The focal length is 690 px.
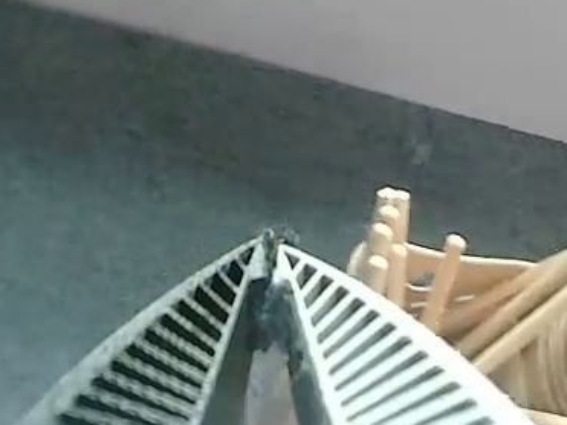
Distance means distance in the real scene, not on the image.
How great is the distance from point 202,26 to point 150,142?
0.088m

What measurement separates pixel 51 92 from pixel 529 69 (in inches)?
11.71

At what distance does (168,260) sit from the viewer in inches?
14.96

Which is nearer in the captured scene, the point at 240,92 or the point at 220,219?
the point at 220,219

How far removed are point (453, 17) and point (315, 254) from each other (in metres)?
0.164

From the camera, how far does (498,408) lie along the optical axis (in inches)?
3.34

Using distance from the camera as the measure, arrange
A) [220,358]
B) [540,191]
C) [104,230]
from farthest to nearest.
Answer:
[540,191]
[104,230]
[220,358]

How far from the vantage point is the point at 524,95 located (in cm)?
45.8

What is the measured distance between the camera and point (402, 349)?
0.318ft

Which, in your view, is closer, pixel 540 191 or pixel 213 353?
pixel 213 353

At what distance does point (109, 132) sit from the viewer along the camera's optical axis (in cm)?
40.5

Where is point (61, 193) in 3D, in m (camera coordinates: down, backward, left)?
(-0.011, -0.381, 0.120)

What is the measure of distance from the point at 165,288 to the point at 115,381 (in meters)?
0.283

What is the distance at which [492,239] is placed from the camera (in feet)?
1.452

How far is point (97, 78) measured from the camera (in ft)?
1.377

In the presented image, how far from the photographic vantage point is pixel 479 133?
1.575 ft

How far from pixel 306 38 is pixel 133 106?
0.117 m

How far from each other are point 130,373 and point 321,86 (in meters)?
0.384

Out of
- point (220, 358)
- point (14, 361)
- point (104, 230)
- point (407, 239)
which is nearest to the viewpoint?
point (220, 358)

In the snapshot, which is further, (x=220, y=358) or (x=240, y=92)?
(x=240, y=92)

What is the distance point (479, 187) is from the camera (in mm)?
458

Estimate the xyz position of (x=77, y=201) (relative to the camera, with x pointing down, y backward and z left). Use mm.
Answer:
(-7, -382, 112)

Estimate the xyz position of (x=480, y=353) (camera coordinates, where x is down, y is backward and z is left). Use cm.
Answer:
(5.2, -25.7, -7.3)
